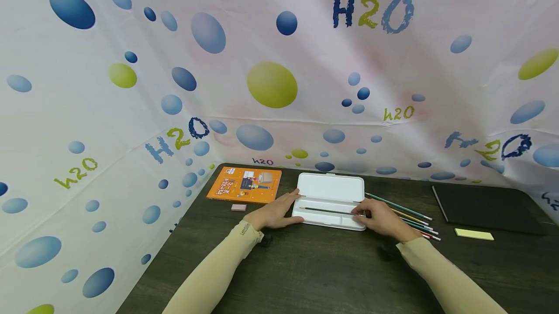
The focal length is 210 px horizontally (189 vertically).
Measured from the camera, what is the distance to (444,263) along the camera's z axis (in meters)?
0.38

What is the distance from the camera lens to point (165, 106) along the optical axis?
1.864 ft

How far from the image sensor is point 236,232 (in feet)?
1.54

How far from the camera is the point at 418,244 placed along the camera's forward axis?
0.41 meters

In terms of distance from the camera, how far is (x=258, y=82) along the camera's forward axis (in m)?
0.50

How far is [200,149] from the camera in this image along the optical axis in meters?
0.71

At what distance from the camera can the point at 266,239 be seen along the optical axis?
0.53m

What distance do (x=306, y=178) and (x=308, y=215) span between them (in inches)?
5.27

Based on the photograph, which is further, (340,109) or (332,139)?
(332,139)

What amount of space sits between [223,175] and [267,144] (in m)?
0.22

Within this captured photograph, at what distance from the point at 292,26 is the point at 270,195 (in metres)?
0.49

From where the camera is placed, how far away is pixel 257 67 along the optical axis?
0.45 metres

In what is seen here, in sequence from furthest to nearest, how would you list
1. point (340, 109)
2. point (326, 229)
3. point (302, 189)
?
point (302, 189) → point (326, 229) → point (340, 109)

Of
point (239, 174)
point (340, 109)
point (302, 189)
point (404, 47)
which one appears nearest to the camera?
point (404, 47)

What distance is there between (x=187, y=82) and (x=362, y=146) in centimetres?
51.2

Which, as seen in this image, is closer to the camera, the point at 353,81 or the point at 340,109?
the point at 353,81

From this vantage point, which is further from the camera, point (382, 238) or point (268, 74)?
point (382, 238)

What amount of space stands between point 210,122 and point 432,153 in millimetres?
658

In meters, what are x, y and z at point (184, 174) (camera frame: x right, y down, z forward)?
(-0.322, 0.068, 0.692)

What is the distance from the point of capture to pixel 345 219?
22.24 inches

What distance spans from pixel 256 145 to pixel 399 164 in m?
0.45

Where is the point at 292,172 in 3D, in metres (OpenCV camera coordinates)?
(0.047, 0.064, 0.766)

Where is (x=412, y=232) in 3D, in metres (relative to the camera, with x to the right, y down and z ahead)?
(0.285, 0.182, 0.443)
